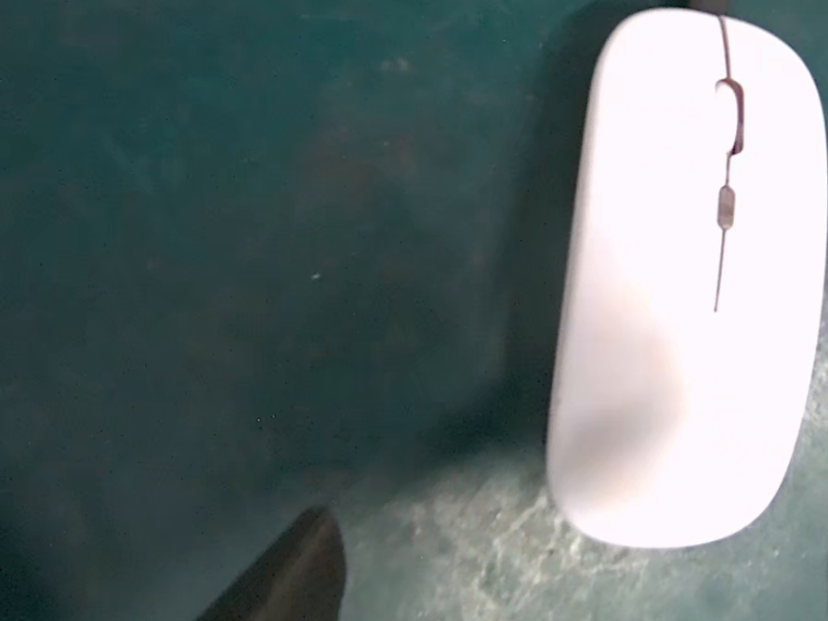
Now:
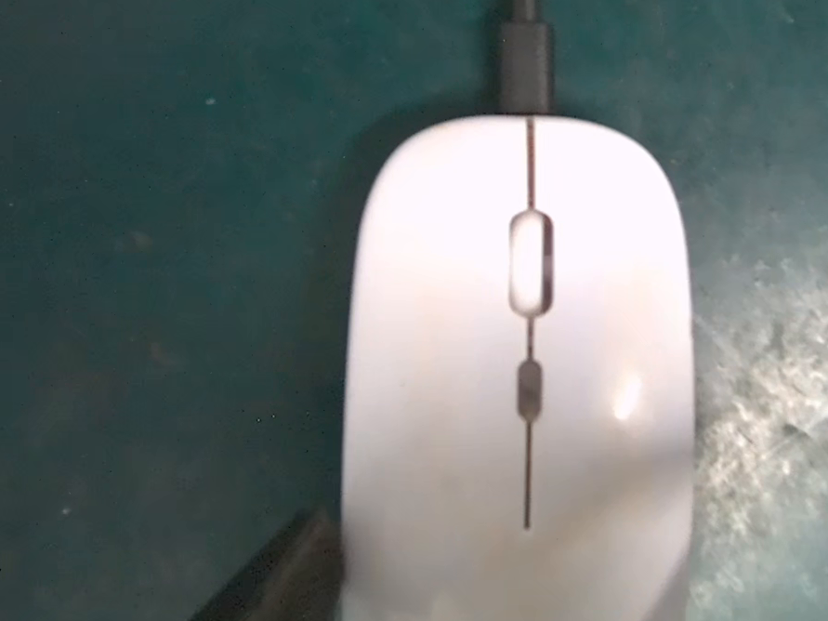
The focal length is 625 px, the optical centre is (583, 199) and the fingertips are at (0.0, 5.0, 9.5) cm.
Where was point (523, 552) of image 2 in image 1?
[714, 326]
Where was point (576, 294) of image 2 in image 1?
[758, 145]
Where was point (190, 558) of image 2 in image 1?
[410, 332]
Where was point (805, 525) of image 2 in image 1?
out of view
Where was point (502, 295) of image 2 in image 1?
[707, 135]
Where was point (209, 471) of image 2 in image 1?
[433, 265]
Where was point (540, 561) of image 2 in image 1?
[724, 336]
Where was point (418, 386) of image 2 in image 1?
[650, 192]
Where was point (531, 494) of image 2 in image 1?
[723, 286]
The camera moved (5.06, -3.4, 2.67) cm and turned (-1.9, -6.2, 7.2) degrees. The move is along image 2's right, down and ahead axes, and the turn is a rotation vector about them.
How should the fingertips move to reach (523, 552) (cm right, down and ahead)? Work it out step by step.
Same point in image 1: (714, 326)
Lens distortion: small
Without the rotation = (714, 326) rotated by (1.9, 6.2, -7.2) degrees = (800, 286)
Parallax in x = 800 - 523 = 277 px
Pixels from centre = 800 - 583 = 217 px
Depth = (focal length * move right - pixels from centre * move ahead) / parallax = (625 * 5.06 - 217 * 2.67) / 277 = (3162.5 - 579.39) / 277 = 2583.11 / 277 = 9.3 cm
Right of the camera ~ -0.9 cm
Down from the camera ~ 4.9 cm
Offset = (right, down, depth) - fingertips = (-0.9, 4.9, 9.3) - (0.0, 5.0, 9.5) = (-0.9, -0.1, -0.2) cm
If I closed now, would that point be between the fingertips? yes
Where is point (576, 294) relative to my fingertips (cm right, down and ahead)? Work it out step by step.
Same point in image 1: (758, 145)
Lens distortion: small
Without the rotation = (758, 145) rotated by (1.9, 6.2, -7.2) degrees = (824, 95)
Parallax in x = 824 - 576 = 248 px
Pixels from centre = 824 - 583 = 241 px
Depth = (focal length * move right - pixels from centre * move ahead) / parallax = (625 * 5.06 - 241 * 2.67) / 248 = (3162.5 - 643.47) / 248 = 2519.03 / 248 = 10.2 cm
Right of the camera ~ -0.1 cm
Down from the camera ~ 1.4 cm
Offset = (right, down, depth) - fingertips = (-0.1, 1.4, 10.2) - (0.0, 5.0, 9.5) = (-0.1, -3.6, 0.7) cm
If I closed now, would that point be between the fingertips? no
